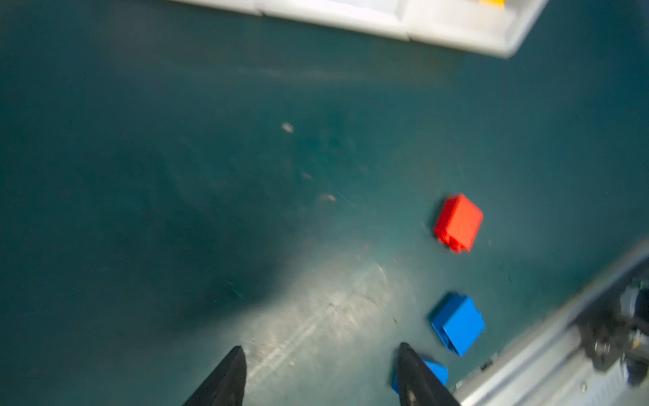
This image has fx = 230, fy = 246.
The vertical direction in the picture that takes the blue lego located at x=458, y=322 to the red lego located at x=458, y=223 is up.
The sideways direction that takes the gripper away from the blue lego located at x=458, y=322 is left.
